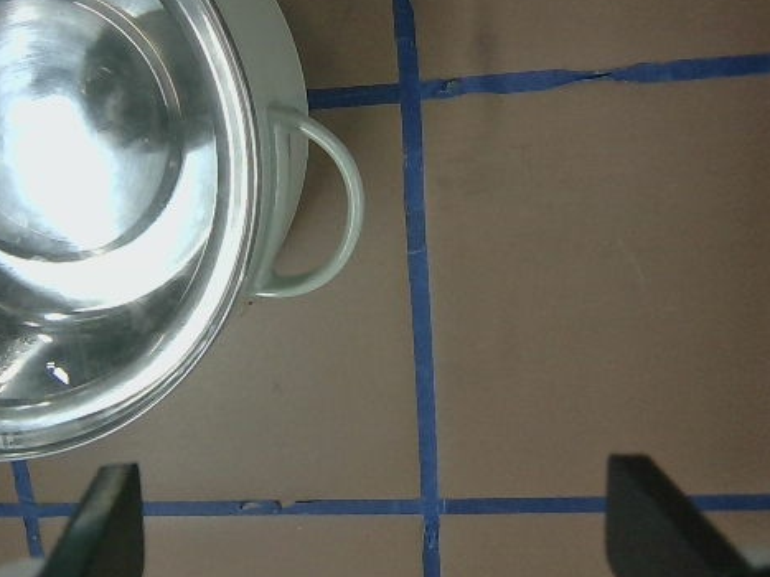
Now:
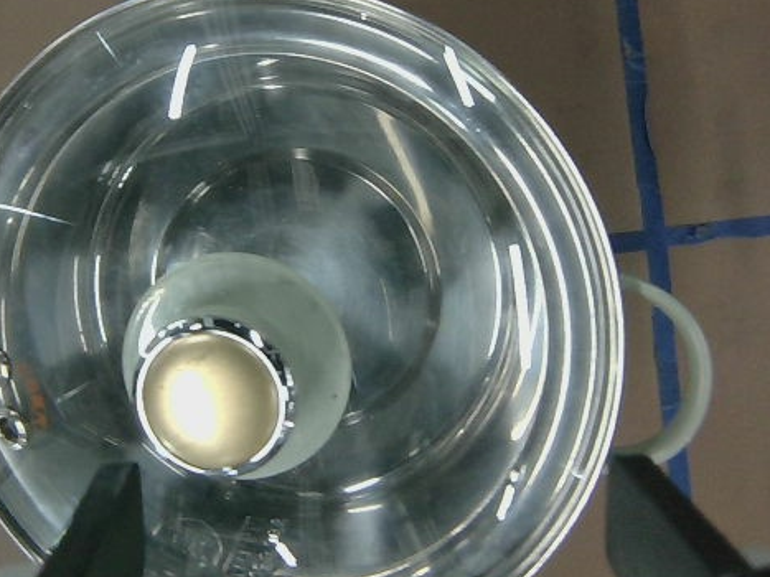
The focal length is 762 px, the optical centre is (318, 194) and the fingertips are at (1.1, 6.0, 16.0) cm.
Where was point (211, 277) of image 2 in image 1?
out of view
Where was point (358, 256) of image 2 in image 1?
[98, 100]
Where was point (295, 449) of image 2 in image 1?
out of view
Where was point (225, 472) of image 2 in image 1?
out of view
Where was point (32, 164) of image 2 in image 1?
out of view
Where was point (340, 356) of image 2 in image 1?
out of view
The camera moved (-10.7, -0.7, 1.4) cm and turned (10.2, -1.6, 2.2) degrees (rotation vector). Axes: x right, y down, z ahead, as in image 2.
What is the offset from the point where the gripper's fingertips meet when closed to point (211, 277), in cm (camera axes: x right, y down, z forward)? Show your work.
In image 1: out of view, so can't triangulate
Depth: about 22.4 cm
Right of the camera = (x - centre x) * depth / focal length = (211 - 318) * 22.4 / 762 = -3.1 cm
Down from the camera = (y - centre y) * depth / focal length = (277 - 194) * 22.4 / 762 = 2.4 cm
From the fingertips = (right, down, depth) - fingertips = (-3.1, 2.4, 22.4) - (1.1, 6.0, 16.0) = (-4.2, -3.6, 6.4) cm
Between the fingers? no
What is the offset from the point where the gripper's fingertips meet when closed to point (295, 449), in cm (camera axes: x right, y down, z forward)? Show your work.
In image 1: out of view, so can't triangulate
Depth: about 22.0 cm
Right of the camera = (x - centre x) * depth / focal length = (295 - 318) * 22.0 / 762 = -0.7 cm
Down from the camera = (y - centre y) * depth / focal length = (449 - 194) * 22.0 / 762 = 7.4 cm
From the fingertips = (right, down, depth) - fingertips = (-0.7, 7.4, 22.0) - (1.1, 6.0, 16.0) = (-1.8, 1.4, 6.0) cm
Between the fingers? no
